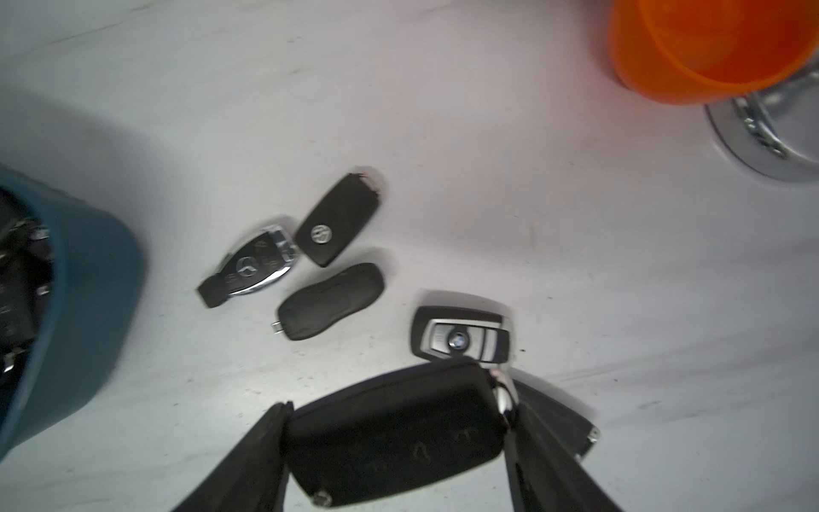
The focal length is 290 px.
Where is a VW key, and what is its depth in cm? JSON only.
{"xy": [337, 226], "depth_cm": 20.0}
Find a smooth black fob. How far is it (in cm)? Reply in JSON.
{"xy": [332, 301], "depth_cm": 19.4}
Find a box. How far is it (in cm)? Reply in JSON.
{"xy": [84, 274], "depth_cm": 16.9}
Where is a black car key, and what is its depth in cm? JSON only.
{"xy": [389, 434], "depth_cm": 7.4}
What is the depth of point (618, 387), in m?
0.215
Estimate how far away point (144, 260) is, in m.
0.212
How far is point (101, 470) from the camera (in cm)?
20.8
